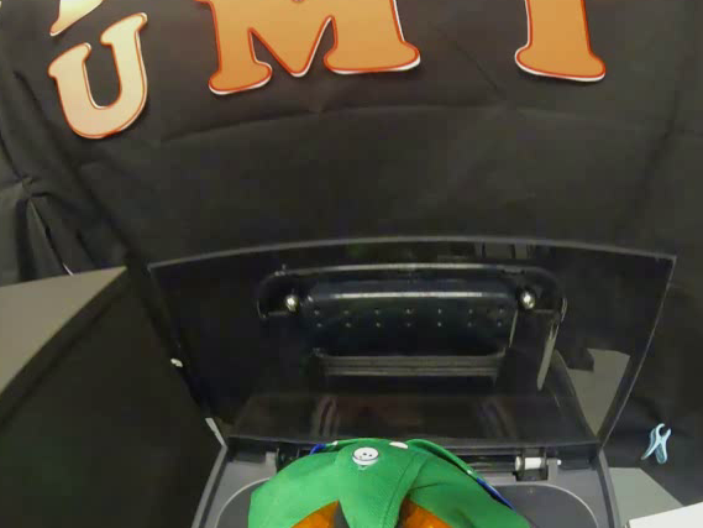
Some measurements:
Please report the distance between the lens and the washing machine near [581, 527]. 9.2 inches
Let me check the distance from the washing machine near [581, 527] to pixel [391, 398]. 8.7 inches
How far off is pixel [530, 322] from whoever took this picture? 10.4 inches
